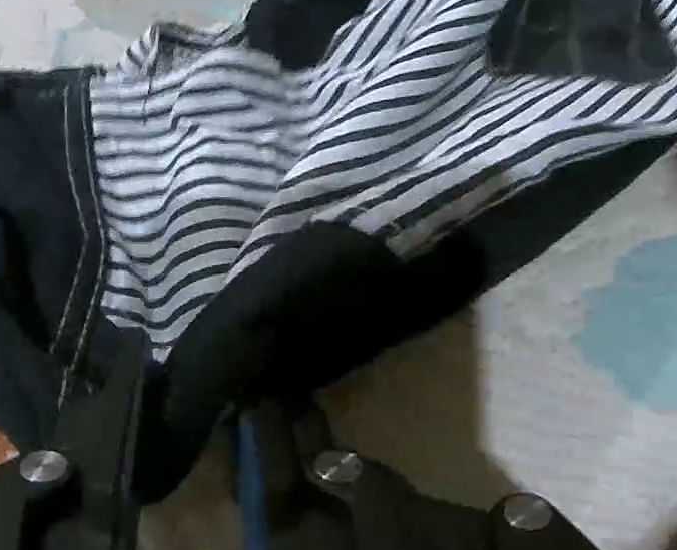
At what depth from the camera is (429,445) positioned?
0.532ft

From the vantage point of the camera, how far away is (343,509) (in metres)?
0.079

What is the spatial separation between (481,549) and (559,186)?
0.446ft

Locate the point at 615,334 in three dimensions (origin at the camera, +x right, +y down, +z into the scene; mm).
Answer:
(87, 20, 179)

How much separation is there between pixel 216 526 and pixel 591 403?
0.109 m

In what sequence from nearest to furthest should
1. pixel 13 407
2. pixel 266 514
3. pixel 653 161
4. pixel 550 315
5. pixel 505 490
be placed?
pixel 266 514 < pixel 13 407 < pixel 505 490 < pixel 550 315 < pixel 653 161

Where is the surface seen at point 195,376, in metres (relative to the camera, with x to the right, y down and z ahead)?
(-0.027, 0.020, 0.118)

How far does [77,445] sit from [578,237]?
165mm

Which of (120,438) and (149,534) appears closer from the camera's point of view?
(120,438)

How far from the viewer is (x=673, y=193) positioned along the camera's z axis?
0.204 meters

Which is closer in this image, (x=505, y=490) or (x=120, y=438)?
(x=120, y=438)

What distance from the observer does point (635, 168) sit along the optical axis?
0.201 meters

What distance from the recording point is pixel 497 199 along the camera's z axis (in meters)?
0.171

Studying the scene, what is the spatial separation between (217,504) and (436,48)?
14.2 cm

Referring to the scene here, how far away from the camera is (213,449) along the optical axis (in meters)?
0.156

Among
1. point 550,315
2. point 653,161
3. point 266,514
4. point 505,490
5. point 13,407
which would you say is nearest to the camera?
point 266,514

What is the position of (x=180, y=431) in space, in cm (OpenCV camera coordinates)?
(-3.0, 3.1, 11.6)

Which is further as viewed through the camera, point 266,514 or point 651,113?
point 651,113

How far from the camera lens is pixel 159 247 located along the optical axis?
0.153 m

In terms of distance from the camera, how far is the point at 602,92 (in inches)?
6.95

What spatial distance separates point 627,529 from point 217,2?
251mm

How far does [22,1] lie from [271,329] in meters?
0.232

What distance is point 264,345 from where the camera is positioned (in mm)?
122
